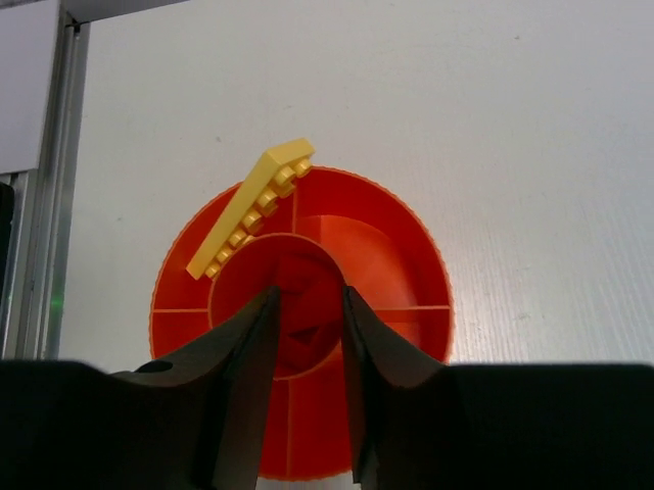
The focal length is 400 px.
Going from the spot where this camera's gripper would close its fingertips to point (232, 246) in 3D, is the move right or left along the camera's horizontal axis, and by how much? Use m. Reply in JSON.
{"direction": "left", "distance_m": 0.044}

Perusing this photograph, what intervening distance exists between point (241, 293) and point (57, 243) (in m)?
0.243

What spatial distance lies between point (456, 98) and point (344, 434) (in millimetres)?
255

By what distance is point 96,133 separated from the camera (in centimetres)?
35.9

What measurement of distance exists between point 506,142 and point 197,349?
280 mm

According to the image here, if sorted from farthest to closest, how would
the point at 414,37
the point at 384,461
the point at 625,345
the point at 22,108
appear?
the point at 22,108, the point at 414,37, the point at 625,345, the point at 384,461

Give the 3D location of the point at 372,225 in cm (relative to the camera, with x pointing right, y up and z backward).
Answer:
(2.9, 1.7, -25.9)

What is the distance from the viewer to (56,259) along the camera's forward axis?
33.7cm

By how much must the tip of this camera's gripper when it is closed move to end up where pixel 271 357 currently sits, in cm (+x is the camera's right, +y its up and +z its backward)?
(-1.2, -1.8, 1.8)

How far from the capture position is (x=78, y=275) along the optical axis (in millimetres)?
325

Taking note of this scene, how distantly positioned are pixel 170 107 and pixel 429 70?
0.224 m

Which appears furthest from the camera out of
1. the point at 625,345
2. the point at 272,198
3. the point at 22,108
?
the point at 22,108

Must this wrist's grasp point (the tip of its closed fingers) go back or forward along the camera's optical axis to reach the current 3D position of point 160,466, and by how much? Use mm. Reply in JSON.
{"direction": "back", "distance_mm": 95}

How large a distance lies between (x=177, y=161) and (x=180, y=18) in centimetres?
15.2

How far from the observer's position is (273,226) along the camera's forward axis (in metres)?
0.217

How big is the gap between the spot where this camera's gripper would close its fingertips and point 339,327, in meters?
0.043

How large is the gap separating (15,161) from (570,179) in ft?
1.512

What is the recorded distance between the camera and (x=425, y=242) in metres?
0.192

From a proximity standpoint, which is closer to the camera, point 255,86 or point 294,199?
point 294,199

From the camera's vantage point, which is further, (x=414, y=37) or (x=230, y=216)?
(x=414, y=37)

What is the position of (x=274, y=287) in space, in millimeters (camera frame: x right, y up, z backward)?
(-20, -14, -151)

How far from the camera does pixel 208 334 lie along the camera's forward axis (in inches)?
3.85

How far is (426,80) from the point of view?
31.6 centimetres

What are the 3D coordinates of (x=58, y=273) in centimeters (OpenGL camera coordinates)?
(-22.6, -1.9, -33.3)

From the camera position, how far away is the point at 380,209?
8.74 inches

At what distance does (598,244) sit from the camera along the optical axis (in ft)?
0.868
